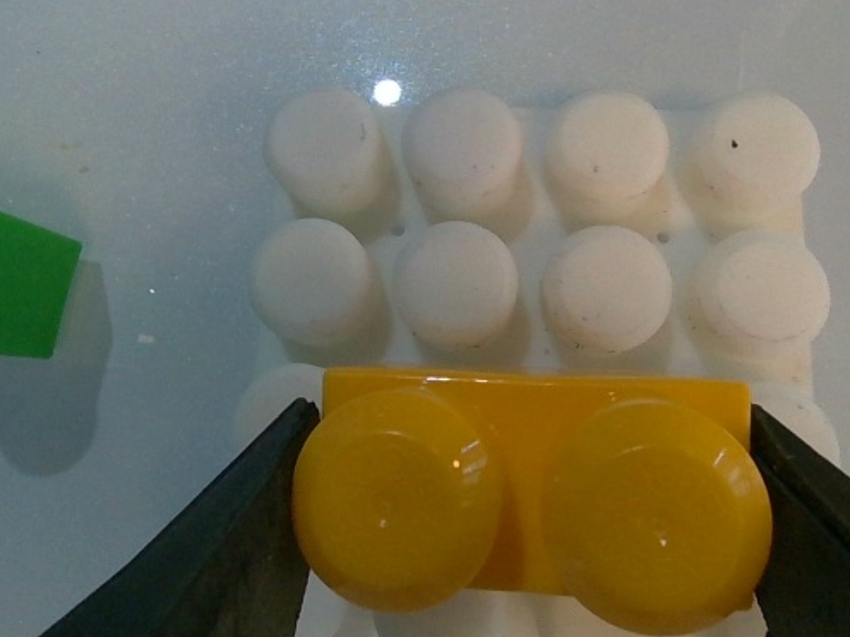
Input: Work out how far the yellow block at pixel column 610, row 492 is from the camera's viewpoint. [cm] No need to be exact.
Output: about 8 cm
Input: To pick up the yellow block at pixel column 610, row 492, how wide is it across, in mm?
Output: about 28 mm
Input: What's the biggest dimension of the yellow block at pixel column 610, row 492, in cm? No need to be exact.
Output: about 5 cm
